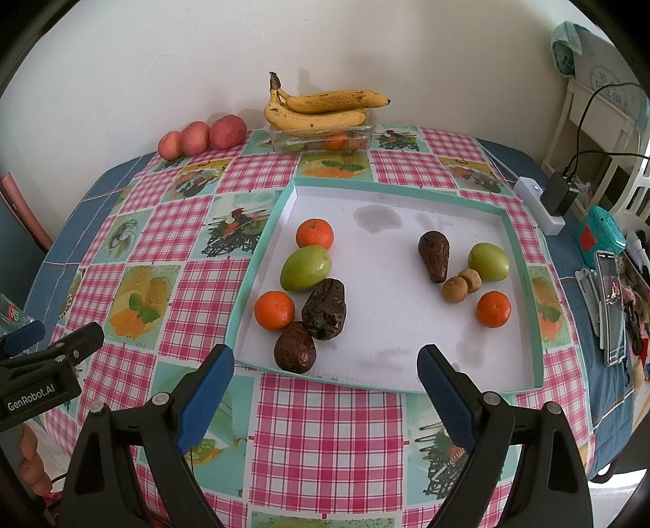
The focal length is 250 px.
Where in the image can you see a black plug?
[549,199]

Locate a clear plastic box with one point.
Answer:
(358, 134)

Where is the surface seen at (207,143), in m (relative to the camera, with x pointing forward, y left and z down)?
(0.439, 0.251, -0.294)

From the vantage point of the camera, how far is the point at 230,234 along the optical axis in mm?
303

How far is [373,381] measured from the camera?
0.197 m

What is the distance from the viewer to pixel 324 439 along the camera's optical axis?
0.566 feet

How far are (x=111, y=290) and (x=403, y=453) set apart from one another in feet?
1.355

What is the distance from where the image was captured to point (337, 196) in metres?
0.313

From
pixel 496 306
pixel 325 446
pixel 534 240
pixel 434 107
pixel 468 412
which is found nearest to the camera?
pixel 468 412

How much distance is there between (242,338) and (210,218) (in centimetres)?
19.6

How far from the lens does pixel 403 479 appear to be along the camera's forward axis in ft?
0.479

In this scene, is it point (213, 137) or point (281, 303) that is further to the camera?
point (213, 137)

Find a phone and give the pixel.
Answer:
(612, 305)

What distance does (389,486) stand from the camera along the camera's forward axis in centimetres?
14.4

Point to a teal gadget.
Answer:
[599, 234]

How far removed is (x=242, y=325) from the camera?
0.221 metres

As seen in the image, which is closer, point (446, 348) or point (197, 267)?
point (446, 348)

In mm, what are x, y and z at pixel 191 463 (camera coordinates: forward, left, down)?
(155, 120, 167)

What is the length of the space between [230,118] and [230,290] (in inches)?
15.03

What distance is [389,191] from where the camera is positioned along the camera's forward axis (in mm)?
292

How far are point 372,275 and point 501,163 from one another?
40.3 cm
